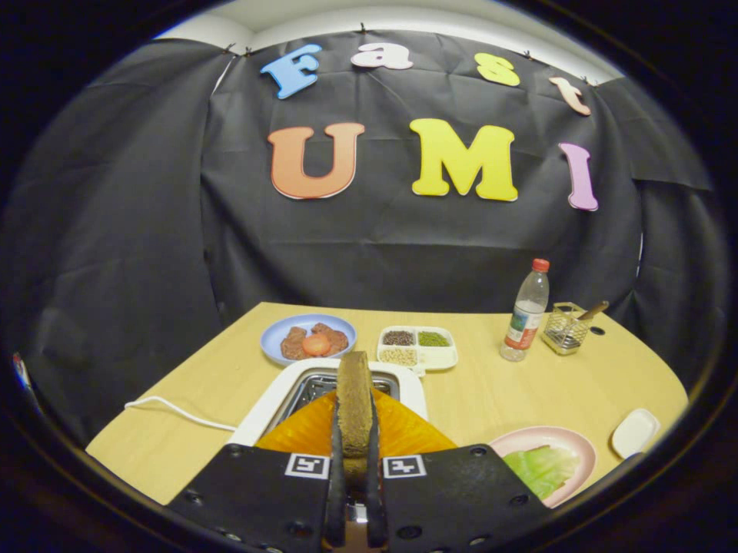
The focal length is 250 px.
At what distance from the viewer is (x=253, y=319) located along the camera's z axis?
645 millimetres

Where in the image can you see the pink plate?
(577, 445)

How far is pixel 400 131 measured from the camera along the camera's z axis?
2.151ft

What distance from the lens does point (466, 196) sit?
0.696 meters

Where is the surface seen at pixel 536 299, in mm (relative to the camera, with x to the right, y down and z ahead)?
(306, 46, 375)

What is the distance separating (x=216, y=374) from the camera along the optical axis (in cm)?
37.5

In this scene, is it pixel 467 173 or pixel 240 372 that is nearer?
pixel 240 372

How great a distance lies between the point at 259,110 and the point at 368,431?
1.026 m

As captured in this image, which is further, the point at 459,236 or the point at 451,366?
the point at 459,236

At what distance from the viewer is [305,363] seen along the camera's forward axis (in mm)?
197

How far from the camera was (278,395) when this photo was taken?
152mm

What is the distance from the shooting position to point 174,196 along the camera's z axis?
22.00 inches

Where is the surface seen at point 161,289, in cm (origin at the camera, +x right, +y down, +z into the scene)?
(-63.5, 4.1, 55.7)

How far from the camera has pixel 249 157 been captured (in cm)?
67.1

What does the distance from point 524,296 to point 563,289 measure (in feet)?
1.872

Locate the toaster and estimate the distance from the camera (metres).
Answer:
(297, 392), 0.165 metres

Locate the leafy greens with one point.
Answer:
[543, 468]

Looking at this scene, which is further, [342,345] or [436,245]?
[436,245]

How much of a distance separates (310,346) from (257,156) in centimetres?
71.2

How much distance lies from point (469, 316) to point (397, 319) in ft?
0.672
